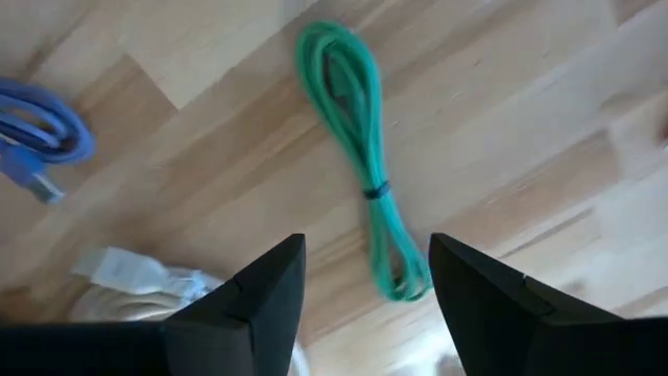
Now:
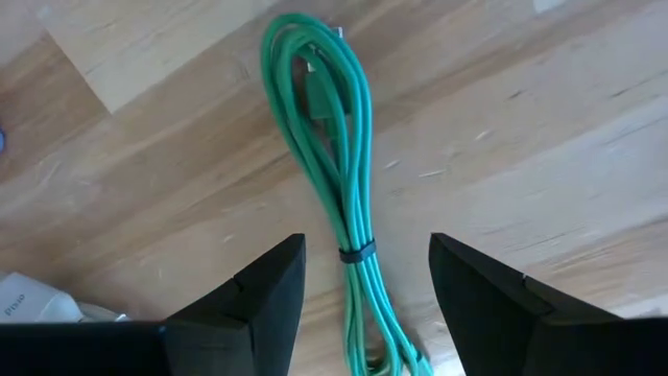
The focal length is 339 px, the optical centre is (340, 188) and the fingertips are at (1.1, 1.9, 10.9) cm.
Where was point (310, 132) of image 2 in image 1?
[337, 108]
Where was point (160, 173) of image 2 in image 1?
[221, 151]
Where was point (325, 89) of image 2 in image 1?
[346, 74]
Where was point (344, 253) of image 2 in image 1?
[367, 193]
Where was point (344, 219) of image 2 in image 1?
[366, 167]
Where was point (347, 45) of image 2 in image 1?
[362, 36]
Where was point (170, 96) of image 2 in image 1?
[226, 90]
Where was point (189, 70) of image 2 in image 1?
[240, 68]
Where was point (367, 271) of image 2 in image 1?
[386, 204]
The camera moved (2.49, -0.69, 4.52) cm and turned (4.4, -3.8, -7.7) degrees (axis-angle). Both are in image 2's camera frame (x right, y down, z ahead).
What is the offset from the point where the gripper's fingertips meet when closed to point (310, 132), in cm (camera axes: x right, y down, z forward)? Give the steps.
Same point in image 1: (337, 108)
Lens distortion: small
Corrected for the turn = (337, 108) rotated by (-4.4, 3.8, 7.7) degrees = (368, 137)
Parallax in x = 368 - 310 = 58 px
Pixels from centre = 368 - 340 = 28 px
Depth = (focal length · move right - pixels from centre · move ahead) / parallax = (339 · 2.49 - 28 · 4.52) / 58 = (844.11 - 126.56) / 58 = 717.55 / 58 = 12.4 cm
Right of the camera = (x - centre x) · depth / focal length = (310 - 340) · 12.4 / 339 = -1.1 cm
Down from the camera = (y - centre y) · depth / focal length = (132 - 188) · 12.4 / 339 = -2.0 cm
From the fingertips = (right, down, depth) - fingertips = (-1.1, -2.0, 12.4) - (1.1, 1.9, 10.9) = (-2.2, -3.9, 1.5) cm
Between the fingers? no
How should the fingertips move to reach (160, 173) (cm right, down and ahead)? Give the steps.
Same point in image 1: (221, 151)
Lens distortion: small
Corrected for the turn = (221, 151) rotated by (-4.4, 3.8, 7.7) degrees = (250, 164)
Parallax in x = 250 - 160 = 90 px
Pixels from centre = 250 - 340 = -90 px
Depth = (focal length · move right - pixels from centre · move ahead) / parallax = (339 · 2.49 - (-90) · 4.52) / 90 = (844.11 - (-406.8)) / 90 = 1250.91 / 90 = 13.9 cm
Right of the camera = (x - centre x) · depth / focal length = (160 - 340) · 13.9 / 339 = -7.4 cm
Down from the camera = (y - centre y) · depth / focal length = (173 - 188) · 13.9 / 339 = -0.6 cm
From the fingertips = (right, down, depth) - fingertips = (-7.4, -0.6, 13.9) - (1.1, 1.9, 10.9) = (-8.5, -2.5, 3.0) cm
Between the fingers? no
